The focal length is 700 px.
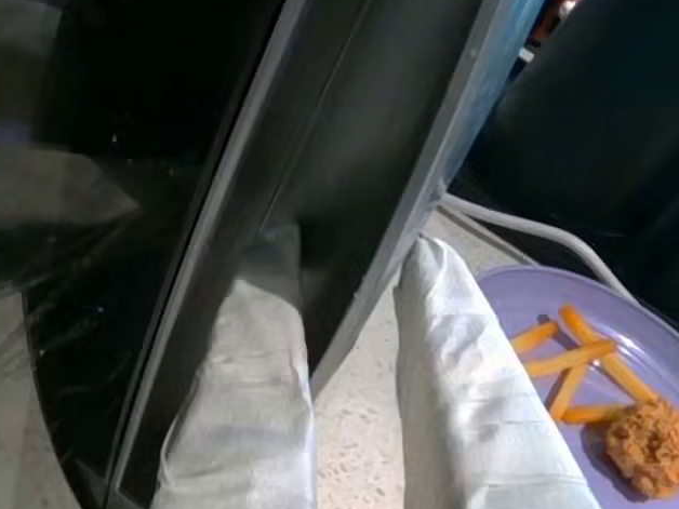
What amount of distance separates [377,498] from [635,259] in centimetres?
25.3

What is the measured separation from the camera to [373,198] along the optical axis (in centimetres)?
11.2

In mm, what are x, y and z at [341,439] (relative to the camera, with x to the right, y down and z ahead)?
(0, 71, 266)

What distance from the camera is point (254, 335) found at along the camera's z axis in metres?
0.10

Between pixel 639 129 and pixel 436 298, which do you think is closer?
pixel 436 298

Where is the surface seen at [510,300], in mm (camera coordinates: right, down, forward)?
(81, 23, 340)

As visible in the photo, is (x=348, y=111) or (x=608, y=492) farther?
(x=608, y=492)

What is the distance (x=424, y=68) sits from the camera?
0.10m

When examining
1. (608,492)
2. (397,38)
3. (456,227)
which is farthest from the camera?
(456,227)

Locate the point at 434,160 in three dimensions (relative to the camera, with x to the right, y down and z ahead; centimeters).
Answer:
(1.4, -1.4, 10.7)

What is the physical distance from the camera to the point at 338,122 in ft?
0.35

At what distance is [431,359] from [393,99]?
3.8 cm

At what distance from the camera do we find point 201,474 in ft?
0.26

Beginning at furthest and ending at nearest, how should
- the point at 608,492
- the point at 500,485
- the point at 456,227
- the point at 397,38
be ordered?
the point at 456,227
the point at 608,492
the point at 397,38
the point at 500,485

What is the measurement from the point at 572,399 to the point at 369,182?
0.25 meters

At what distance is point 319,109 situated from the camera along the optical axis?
0.350 feet

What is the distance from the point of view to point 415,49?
0.336 feet

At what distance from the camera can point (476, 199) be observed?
43.5 cm

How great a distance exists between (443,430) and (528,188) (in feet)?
1.21

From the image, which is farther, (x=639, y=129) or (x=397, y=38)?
(x=639, y=129)

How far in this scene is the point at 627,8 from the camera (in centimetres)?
37.4

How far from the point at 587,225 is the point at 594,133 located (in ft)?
0.19
